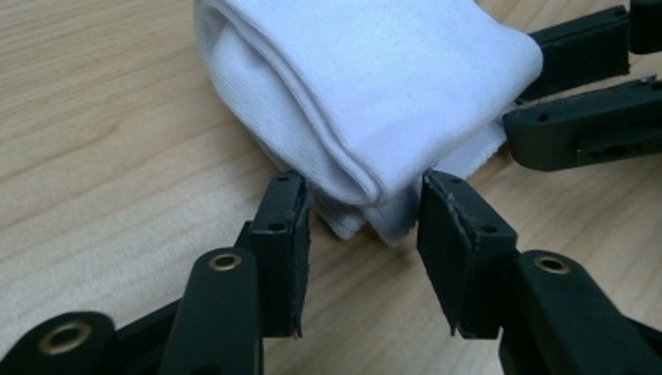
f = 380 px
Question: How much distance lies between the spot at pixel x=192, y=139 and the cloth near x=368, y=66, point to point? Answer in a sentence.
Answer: The vector from the spot at pixel x=192, y=139 to the cloth near x=368, y=66 has a length of 6 cm.

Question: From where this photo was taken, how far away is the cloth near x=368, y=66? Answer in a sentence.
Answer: The cloth near x=368, y=66 appears at a camera distance of 9 cm.

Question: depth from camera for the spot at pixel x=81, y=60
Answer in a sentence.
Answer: The distance from the camera to the spot at pixel x=81, y=60 is 13 cm.

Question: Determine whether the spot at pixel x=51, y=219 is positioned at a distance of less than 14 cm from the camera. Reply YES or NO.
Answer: YES.

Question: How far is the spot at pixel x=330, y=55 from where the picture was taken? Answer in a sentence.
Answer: The spot at pixel x=330, y=55 appears at a camera distance of 9 cm.

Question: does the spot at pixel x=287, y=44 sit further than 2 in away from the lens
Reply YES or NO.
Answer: YES.

